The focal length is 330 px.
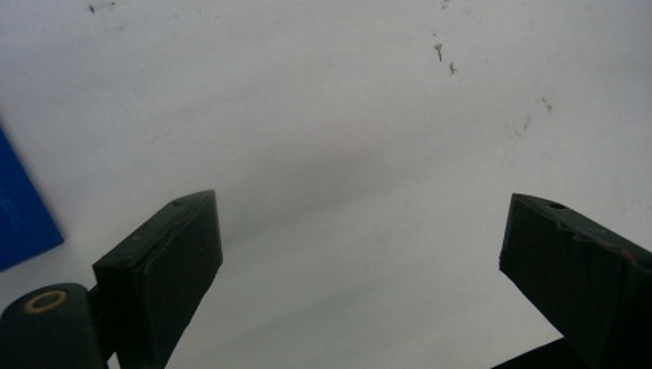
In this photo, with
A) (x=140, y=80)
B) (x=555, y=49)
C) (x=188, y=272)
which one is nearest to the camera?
(x=188, y=272)

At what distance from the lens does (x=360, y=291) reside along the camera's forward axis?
162 millimetres

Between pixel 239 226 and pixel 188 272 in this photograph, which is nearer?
pixel 188 272

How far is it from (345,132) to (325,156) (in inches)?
0.54

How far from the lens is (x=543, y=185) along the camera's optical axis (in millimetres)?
166

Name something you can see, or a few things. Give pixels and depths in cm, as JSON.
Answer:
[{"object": "box", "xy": [19, 208], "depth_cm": 12.5}]

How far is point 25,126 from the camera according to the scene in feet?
0.440

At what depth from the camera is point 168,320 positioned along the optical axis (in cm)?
6.8

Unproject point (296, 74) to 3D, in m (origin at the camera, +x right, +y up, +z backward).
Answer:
(-0.013, 0.048, -0.144)

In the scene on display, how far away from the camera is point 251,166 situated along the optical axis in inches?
5.81

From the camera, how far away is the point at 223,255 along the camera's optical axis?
0.497 feet

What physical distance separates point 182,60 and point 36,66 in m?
0.056

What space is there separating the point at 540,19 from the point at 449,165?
0.079m

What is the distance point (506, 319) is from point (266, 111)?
161mm

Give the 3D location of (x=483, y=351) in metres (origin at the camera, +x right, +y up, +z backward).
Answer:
(0.083, -0.088, -0.175)

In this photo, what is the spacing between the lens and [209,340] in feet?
0.513

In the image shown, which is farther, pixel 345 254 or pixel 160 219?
pixel 345 254

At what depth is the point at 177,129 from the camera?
0.464ft
